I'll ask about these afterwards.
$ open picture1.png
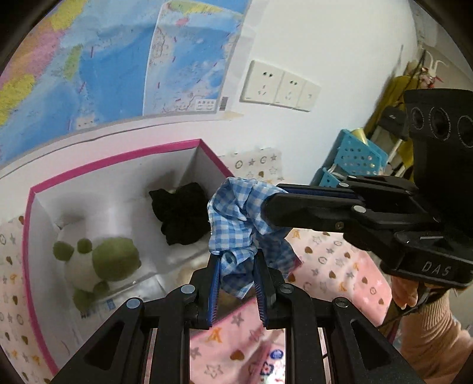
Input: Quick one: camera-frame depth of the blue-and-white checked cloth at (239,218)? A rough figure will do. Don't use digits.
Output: One hundred three millimetres.
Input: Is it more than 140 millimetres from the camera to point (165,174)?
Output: Yes.
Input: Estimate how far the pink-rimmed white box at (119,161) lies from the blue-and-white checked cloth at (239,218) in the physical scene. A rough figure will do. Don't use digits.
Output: Two hundred fifteen millimetres.
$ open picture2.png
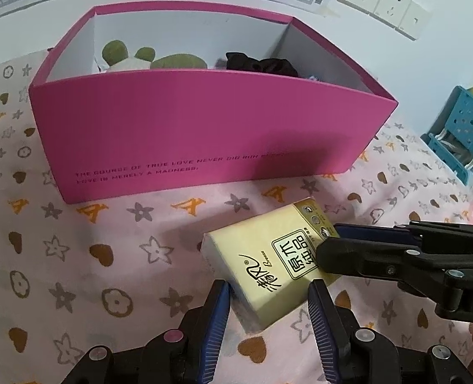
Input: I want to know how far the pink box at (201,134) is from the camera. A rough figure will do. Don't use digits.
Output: One hundred seventy-eight millimetres.
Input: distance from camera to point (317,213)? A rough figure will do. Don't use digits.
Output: One hundred forty-eight millimetres.
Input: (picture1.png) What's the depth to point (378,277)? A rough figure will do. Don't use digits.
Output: Three hundred twenty-six millimetres.
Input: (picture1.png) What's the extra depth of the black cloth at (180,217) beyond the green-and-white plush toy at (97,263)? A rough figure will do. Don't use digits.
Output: Ninety-eight millimetres.
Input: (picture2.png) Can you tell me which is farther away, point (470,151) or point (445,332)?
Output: Point (470,151).
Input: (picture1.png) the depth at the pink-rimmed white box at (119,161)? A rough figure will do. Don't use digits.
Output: Two hundred thirteen millimetres.
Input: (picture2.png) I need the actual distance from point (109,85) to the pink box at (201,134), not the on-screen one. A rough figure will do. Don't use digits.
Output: Seventy-four millimetres.
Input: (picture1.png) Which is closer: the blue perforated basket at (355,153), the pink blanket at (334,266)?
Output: The pink blanket.
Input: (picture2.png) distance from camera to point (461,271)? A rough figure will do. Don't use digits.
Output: Seventy millimetres.
